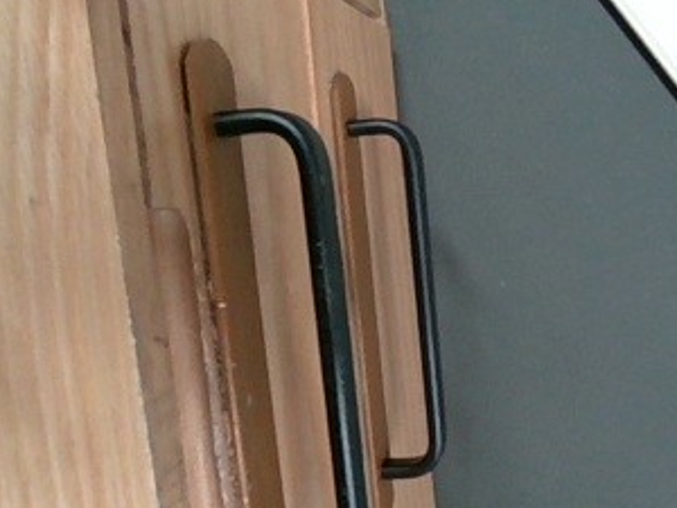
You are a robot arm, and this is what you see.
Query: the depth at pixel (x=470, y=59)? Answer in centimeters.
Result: 50.7 cm
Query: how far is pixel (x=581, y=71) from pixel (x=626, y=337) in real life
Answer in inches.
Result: 6.1 in
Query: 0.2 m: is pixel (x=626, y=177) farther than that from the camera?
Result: Yes
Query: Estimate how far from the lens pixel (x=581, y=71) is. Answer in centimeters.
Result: 49.0 cm
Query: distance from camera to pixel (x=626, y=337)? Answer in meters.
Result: 0.499 m
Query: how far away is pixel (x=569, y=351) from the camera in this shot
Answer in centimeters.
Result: 51.0 cm
